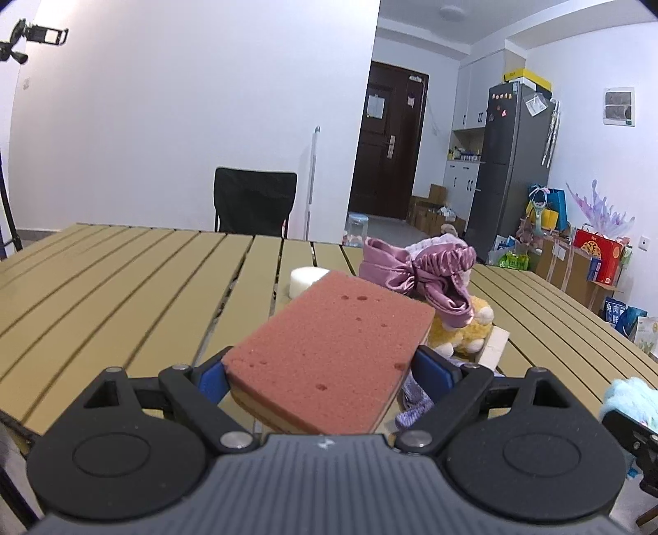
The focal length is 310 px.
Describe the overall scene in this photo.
A black gripper holds a reddish-pink sponge-like block above a tan slatted table with a few soft items on it. Behind the table are a black chair, white walls and a dark door. On the right are a tall dark fridge, white cabinets and a cluster of boxes and bags.
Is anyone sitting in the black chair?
No, it's empty.
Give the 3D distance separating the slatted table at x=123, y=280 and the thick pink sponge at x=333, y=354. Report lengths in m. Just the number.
0.353
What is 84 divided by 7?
84 divided by 7 is 12.
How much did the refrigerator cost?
The photo doesn't show what the refrigerator cost, so I can't tell.
